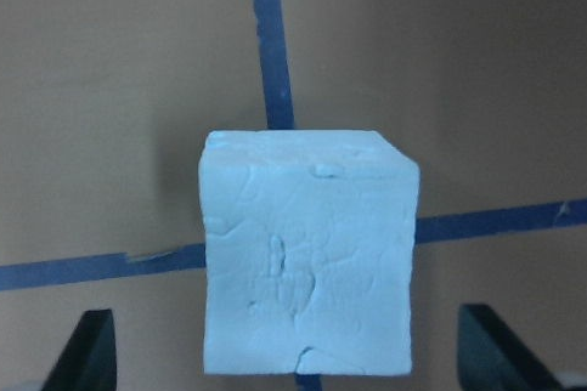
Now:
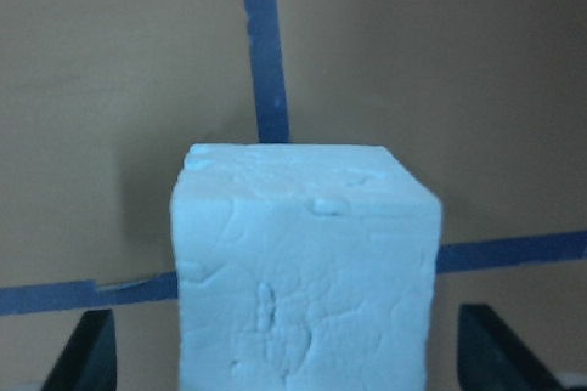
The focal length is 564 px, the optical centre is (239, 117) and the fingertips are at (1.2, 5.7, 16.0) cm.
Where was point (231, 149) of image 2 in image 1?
[244, 134]
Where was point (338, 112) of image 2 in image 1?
[336, 101]
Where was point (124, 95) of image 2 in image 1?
[151, 90]
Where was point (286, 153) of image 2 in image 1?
[291, 136]
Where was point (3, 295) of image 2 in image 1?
[45, 268]
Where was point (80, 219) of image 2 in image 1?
[113, 198]
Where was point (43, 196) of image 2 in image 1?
[81, 178]
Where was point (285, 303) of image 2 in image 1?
[293, 252]
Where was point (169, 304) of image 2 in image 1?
[190, 273]
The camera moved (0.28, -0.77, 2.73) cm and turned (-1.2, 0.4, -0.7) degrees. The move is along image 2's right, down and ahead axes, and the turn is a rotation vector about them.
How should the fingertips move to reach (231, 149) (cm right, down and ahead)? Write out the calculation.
Same point in image 1: (244, 134)
Lens distortion: small
Corrected for the turn = (244, 134) rotated by (1.2, -0.4, 0.7) degrees = (240, 122)
Parallax in y = 122 - 149 = -27 px
Pixels from centre = 122 - 117 = 5 px
Depth = (focal length * move down - pixels from centre * move ahead) / parallax = (564 * (-0.77) - 5 * 2.73) / (-27) = (-434.28 - 13.65) / (-27) = -447.93 / (-27) = 16.6 cm
Right of the camera = (x - centre x) * depth / focal length = (231 - 239) * 16.6 / 564 = -0.2 cm
Down from the camera = (y - centre y) * depth / focal length = (149 - 117) * 16.6 / 564 = 0.9 cm
From the fingertips = (right, down, depth) - fingertips = (-0.2, 0.9, 16.6) - (1.2, 5.7, 16.0) = (-1.4, -4.8, 0.6) cm
Between the fingers? no
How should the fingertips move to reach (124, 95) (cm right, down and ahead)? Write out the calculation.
Same point in image 1: (151, 90)
Lens distortion: small
Corrected for the turn = (151, 90) rotated by (1.2, -0.4, 0.7) degrees = (147, 77)
Parallax in x = 147 - 124 = 23 px
Pixels from centre = 147 - 239 = -92 px
Depth = (focal length * move right - pixels from centre * move ahead) / parallax = (564 * 0.28 - (-92) * 2.73) / 23 = (157.92 - (-251.16)) / 23 = 409.08 / 23 = 17.8 cm
Right of the camera = (x - centre x) * depth / focal length = (124 - 239) * 17.8 / 564 = -3.6 cm
Down from the camera = (y - centre y) * depth / focal length = (95 - 117) * 17.8 / 564 = -0.7 cm
From the fingertips = (right, down, depth) - fingertips = (-3.6, -0.7, 17.8) - (1.2, 5.7, 16.0) = (-4.8, -6.4, 1.8) cm
Between the fingers? no
